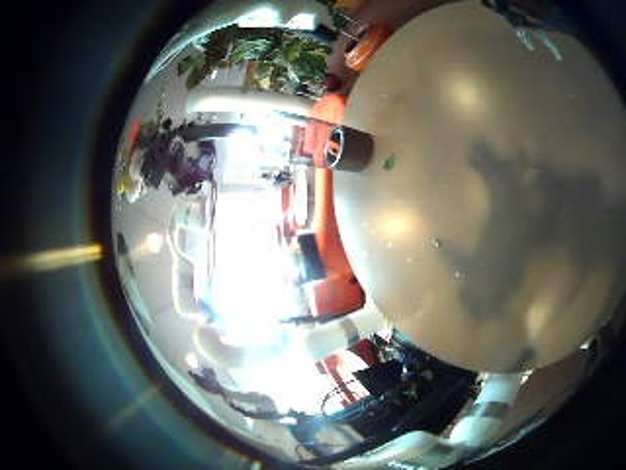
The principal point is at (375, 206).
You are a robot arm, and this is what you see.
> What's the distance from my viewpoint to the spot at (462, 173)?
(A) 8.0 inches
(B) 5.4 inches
A
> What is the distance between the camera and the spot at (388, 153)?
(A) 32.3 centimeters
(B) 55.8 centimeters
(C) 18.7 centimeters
A
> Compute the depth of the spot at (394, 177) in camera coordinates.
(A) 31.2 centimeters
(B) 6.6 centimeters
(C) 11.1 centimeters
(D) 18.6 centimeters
A
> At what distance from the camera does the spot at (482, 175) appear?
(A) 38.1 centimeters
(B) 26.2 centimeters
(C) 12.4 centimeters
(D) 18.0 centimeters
D
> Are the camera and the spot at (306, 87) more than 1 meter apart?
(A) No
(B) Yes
B
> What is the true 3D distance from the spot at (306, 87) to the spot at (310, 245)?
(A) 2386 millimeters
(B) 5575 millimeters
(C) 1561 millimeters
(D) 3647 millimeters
D
